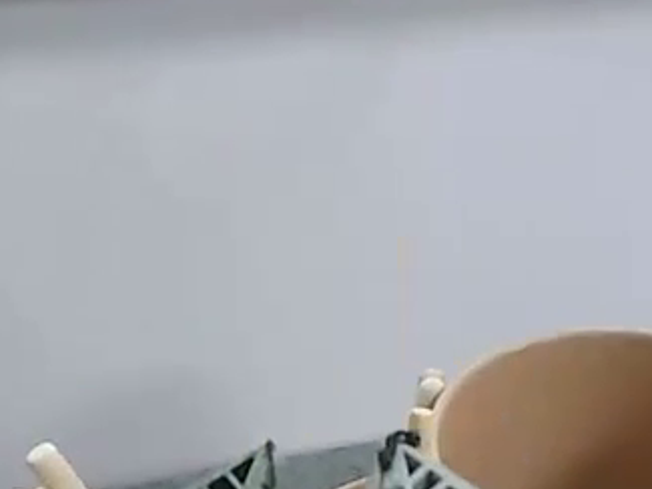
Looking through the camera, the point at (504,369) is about 0.195m away.
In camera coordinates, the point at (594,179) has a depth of 0.426m.
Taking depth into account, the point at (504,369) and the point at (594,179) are 0.253m apart.
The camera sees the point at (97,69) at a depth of 0.348m.
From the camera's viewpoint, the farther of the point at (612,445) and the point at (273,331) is the point at (273,331).
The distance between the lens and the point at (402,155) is 0.396m.
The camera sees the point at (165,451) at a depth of 0.432m.
